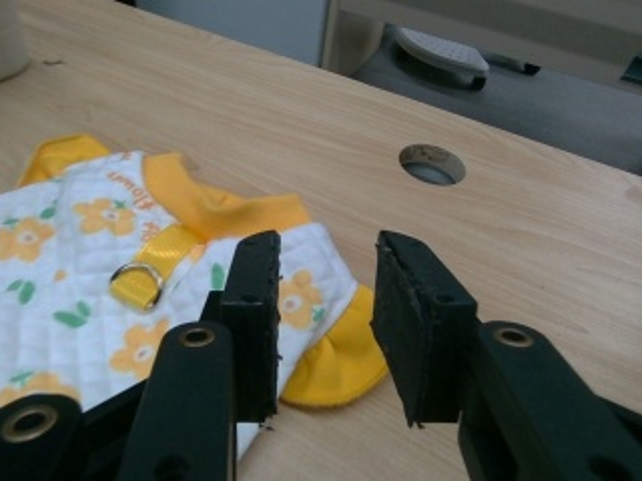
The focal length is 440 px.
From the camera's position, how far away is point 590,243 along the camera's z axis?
28.9 cm

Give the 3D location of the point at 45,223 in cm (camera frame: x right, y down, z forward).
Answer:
(-14.1, -0.9, 21.3)

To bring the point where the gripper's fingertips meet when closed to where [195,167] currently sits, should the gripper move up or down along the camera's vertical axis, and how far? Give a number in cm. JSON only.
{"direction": "up", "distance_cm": 5.6}

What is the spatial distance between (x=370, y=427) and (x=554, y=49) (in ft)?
3.961

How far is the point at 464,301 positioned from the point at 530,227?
0.245 m

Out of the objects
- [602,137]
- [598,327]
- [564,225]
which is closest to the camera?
[598,327]

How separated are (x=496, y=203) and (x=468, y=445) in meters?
0.258

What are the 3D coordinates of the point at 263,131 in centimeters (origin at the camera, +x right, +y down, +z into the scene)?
(-4.4, -8.3, 32.8)

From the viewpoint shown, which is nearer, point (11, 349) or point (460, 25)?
point (11, 349)

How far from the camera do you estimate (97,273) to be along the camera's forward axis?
0.648 ft

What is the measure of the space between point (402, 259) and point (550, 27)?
1239 millimetres

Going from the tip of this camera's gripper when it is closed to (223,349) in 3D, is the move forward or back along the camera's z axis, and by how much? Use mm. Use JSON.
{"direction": "back", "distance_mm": 48}

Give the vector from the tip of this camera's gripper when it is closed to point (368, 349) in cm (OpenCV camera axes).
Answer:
(2.0, 4.3, 8.6)

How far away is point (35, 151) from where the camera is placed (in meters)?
0.277

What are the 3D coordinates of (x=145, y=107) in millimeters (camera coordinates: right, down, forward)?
(-137, -104, 330)

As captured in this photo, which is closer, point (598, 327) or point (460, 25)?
point (598, 327)

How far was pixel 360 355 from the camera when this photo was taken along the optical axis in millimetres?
197

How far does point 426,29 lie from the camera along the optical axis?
120.0cm

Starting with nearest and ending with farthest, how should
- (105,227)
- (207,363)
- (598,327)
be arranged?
1. (207,363)
2. (105,227)
3. (598,327)

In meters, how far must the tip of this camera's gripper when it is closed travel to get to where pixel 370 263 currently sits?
0.139

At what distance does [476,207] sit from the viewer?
299mm

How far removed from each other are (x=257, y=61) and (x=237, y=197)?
0.212 metres

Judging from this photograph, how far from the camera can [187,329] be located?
0.226ft

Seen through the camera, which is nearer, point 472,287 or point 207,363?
point 207,363

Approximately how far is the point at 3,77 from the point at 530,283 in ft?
1.337

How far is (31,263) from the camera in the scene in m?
0.197

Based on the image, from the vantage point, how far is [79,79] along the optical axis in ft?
1.140
